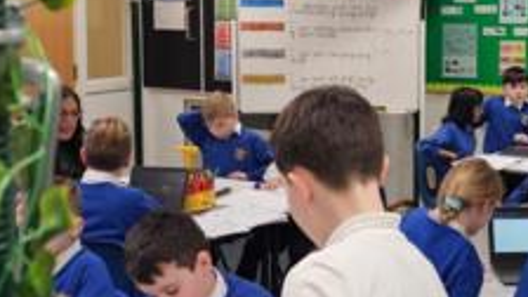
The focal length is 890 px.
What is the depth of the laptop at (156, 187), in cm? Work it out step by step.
Edges: (131, 182), (187, 182)
Real size ≈ 26.9 cm
Size in the image = 187 - 131 = 56 px
Distance from the camera = focal length * real size / size in the image = 890 * 26.9 / 56 = 427.5 cm
